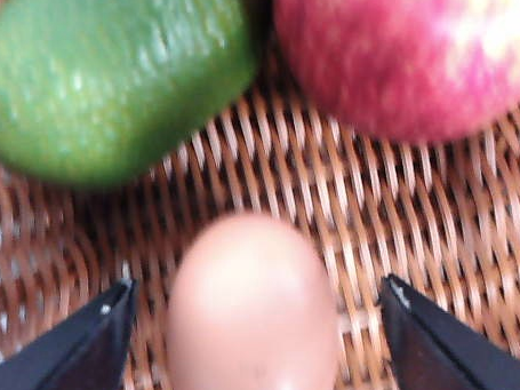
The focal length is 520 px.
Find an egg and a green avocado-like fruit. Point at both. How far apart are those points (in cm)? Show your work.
Egg: pixel (253, 339), depth ≈ 11.8 cm
Green avocado-like fruit: pixel (130, 39), depth ≈ 10.8 cm
Gap in the image plane ≈ 7.0 cm
Depth gap = 11.8 − 10.8 = 1.0 cm
Total distance = √(gap in the image plane² + depth gap²) = √(7.0² + 1.0²) = 7.1 cm
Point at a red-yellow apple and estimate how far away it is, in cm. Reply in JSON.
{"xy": [428, 8], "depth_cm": 9.1}
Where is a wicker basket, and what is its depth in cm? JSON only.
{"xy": [496, 220], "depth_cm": 15.5}
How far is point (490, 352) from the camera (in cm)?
8.8
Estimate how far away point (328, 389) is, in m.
0.126
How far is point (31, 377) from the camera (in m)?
0.082
